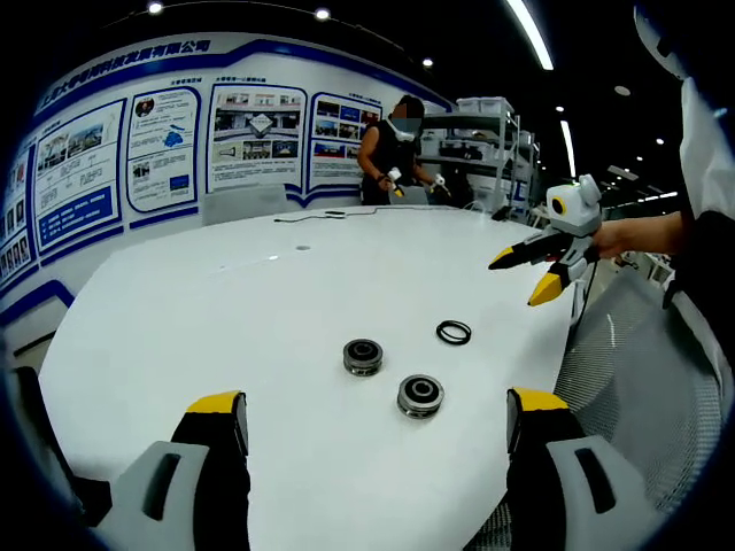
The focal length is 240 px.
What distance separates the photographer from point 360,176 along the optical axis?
2.622 m

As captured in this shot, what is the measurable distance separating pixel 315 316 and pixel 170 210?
6.670ft

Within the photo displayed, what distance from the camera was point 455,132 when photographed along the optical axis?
3.289m

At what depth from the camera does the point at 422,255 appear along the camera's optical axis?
1.986ft

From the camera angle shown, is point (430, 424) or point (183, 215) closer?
point (430, 424)

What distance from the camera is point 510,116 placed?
190.0 cm

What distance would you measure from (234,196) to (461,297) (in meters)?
1.033

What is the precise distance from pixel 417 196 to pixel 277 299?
161.9cm

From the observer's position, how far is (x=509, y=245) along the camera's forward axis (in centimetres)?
80.4

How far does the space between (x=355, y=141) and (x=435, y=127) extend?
3.759 ft

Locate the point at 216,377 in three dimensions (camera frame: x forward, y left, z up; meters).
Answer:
(0.207, 0.170, -0.103)

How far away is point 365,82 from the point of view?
2079mm

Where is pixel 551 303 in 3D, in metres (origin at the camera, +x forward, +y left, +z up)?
(0.399, -0.362, -0.045)

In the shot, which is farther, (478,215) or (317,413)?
(478,215)

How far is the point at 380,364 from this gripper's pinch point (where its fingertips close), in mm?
138

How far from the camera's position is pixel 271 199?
1.064 m

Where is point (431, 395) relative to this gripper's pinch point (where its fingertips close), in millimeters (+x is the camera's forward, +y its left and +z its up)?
(78, -47, -42)

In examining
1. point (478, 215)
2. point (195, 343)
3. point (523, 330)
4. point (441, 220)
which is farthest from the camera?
point (478, 215)

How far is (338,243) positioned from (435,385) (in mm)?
514

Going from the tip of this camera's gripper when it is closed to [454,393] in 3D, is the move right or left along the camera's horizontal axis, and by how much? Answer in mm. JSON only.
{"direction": "right", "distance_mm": 77}

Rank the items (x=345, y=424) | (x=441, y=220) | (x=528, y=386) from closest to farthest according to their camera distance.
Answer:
(x=345, y=424) < (x=528, y=386) < (x=441, y=220)

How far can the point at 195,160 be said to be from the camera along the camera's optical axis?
55.25 inches

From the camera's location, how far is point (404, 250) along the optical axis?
2.062 ft

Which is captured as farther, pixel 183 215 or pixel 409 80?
pixel 409 80

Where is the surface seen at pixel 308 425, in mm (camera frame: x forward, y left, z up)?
(177, 57, -123)

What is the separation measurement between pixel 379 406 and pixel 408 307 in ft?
0.630

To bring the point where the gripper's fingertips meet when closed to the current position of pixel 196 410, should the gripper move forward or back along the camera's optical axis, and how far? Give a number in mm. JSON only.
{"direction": "back", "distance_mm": 46}
